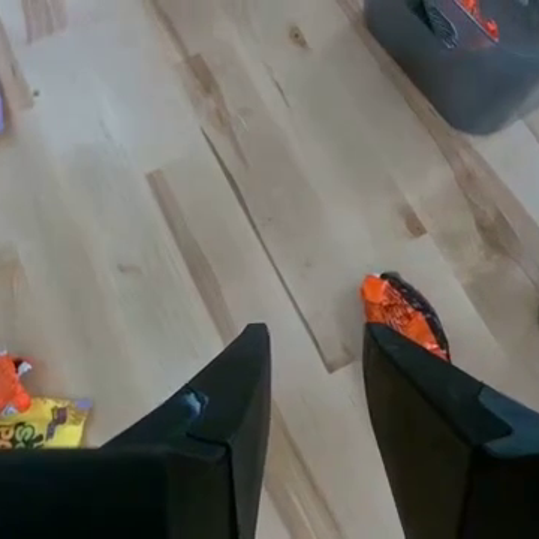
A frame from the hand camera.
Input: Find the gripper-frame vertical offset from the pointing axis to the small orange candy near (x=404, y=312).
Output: down by 55mm
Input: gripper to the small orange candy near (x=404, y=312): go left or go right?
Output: right
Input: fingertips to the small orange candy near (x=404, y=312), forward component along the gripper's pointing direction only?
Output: 132mm
